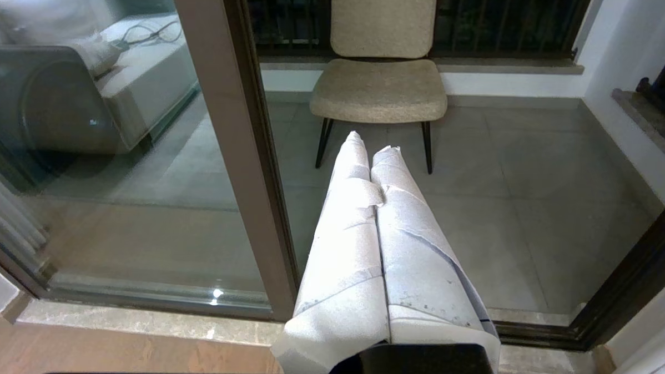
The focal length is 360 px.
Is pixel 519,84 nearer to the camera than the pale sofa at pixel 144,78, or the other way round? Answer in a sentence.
Between the pale sofa at pixel 144,78 and pixel 519,84, the one closer to the camera is the pale sofa at pixel 144,78.
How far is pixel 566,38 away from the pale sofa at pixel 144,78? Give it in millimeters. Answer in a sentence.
The distance separating pixel 566,38 and the pale sofa at pixel 144,78 is roughly 2325 millimeters.
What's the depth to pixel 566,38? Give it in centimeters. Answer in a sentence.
Seen from the camera, pixel 566,38 lies at a depth of 206.6 centimeters.
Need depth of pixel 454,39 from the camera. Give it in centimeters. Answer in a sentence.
The z-distance from the camera to pixel 454,39 is 218.6 centimeters.
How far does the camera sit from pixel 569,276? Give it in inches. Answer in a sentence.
Pixel 569,276 has a depth from the camera of 54.3 inches.
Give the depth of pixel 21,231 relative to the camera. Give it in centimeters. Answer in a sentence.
In this image, the depth of pixel 21,231 is roughly 109.5 centimeters.
